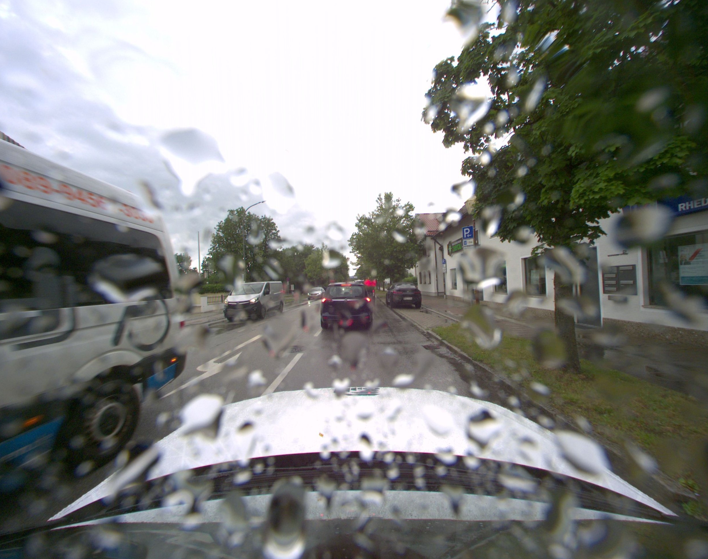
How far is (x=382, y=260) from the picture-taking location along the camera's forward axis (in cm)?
2868

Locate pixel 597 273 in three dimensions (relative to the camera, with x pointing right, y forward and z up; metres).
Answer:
(7.06, 8.13, 0.16)

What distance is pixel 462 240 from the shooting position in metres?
9.50

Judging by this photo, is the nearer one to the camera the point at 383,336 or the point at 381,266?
the point at 383,336

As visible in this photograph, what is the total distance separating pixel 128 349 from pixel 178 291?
2.95 ft

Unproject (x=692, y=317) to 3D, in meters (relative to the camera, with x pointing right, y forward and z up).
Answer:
(6.97, 5.78, -0.79)

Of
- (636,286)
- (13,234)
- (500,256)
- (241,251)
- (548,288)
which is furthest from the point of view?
(241,251)

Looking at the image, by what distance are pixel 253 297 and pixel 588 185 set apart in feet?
44.9

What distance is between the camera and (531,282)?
12075 millimetres

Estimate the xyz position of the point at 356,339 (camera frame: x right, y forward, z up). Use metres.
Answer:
(0.05, 8.13, -1.73)

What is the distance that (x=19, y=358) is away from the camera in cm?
181

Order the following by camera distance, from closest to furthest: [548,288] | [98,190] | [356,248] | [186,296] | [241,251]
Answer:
[98,190]
[186,296]
[548,288]
[241,251]
[356,248]

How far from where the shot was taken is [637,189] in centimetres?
286

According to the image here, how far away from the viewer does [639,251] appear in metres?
6.86

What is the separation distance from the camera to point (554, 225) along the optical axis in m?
4.37

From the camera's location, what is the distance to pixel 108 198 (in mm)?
2700

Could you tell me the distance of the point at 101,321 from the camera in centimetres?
237

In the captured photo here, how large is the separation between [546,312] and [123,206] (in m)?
12.4

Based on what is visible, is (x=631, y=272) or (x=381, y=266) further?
(x=381, y=266)

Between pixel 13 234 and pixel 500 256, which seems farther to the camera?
pixel 500 256

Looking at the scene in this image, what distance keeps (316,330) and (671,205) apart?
9223mm

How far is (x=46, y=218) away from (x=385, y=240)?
31.6m

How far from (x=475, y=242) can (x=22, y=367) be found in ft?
33.0
